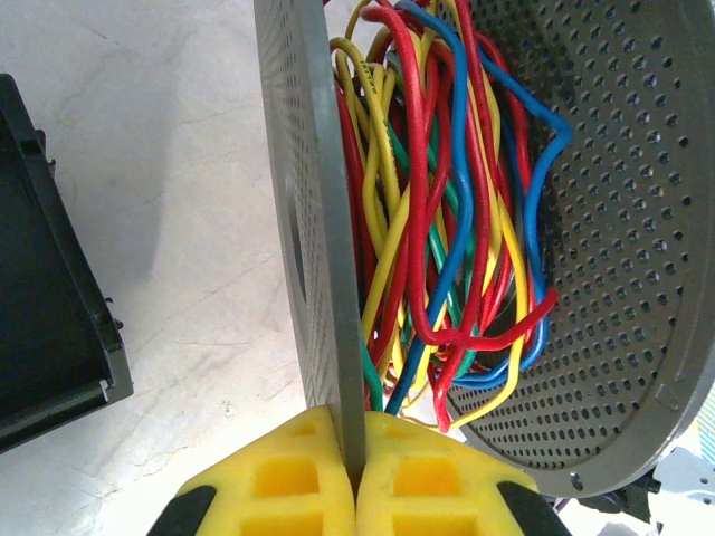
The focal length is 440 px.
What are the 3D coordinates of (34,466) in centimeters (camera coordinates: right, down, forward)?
(-19.5, 12.1, 26.7)

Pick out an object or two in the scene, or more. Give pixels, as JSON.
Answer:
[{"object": "cables", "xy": [447, 223]}]

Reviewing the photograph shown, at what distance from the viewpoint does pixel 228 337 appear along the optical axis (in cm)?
34.0

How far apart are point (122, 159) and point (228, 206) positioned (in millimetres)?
80

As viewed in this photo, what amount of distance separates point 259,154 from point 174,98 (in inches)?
2.92

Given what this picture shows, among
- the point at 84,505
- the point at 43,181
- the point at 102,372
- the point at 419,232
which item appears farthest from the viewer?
the point at 84,505

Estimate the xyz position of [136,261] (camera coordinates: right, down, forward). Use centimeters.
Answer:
(-14.9, -0.5, 30.4)

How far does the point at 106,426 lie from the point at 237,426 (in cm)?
9.2

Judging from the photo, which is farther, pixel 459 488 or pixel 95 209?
pixel 95 209

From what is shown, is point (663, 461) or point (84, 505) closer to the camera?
point (84, 505)

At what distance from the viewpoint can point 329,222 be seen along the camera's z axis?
0.189 feet

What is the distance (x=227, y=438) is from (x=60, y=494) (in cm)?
10.9

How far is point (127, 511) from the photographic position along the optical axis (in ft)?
0.97

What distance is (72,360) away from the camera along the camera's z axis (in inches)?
10.87

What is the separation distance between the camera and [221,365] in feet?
1.10

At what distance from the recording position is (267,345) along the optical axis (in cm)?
35.9

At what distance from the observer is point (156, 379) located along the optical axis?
310 millimetres

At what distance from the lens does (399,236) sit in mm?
97
